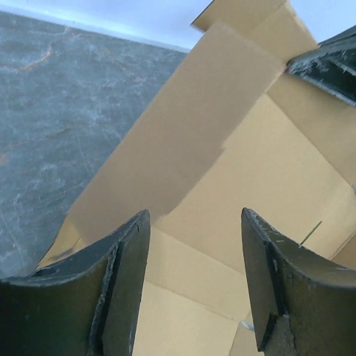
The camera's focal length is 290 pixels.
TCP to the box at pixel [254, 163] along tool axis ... 128 mm
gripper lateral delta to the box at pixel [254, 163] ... 61 mm right
